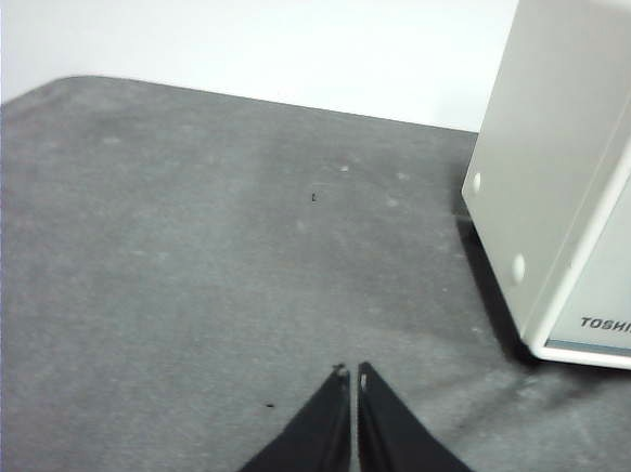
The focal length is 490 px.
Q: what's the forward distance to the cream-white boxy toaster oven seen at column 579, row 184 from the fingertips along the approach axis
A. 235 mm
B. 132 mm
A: B.
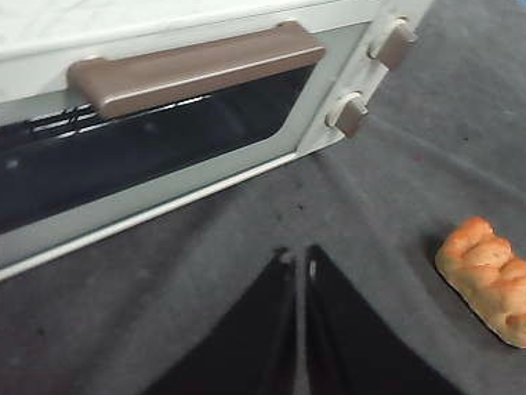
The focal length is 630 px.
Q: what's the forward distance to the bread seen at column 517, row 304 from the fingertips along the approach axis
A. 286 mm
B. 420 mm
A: A.
